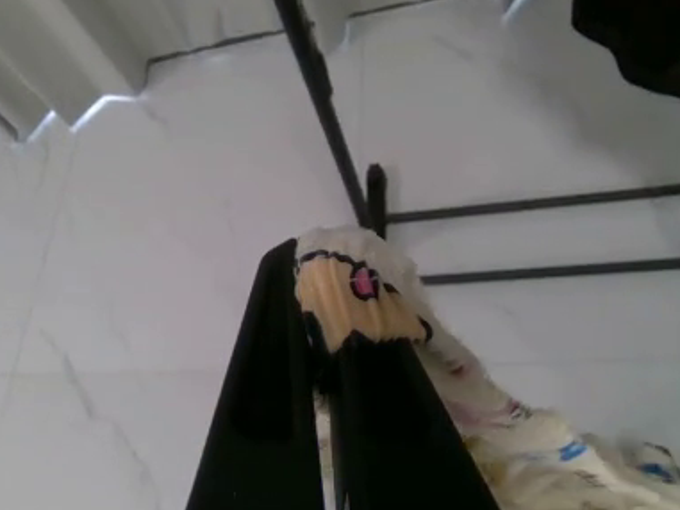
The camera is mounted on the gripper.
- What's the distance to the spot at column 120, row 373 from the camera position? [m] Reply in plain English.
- Along the camera's viewing axis, the spot at column 120, row 373 is 1.176 m out.
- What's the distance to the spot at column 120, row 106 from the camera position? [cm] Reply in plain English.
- From the viewpoint of this photo, the spot at column 120, row 106 is 155.6 cm away.
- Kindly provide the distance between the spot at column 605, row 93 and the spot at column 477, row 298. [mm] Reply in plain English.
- The Euclidean distance from the spot at column 605, row 93 to the spot at column 477, row 298 measures 507 mm.
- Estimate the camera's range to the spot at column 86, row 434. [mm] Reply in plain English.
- The spot at column 86, row 434 lies at roughly 1120 mm from the camera.
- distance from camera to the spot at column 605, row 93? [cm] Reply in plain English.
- Measured from the camera, the spot at column 605, row 93 is 124.7 cm away.
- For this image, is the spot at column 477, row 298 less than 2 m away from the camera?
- Yep.
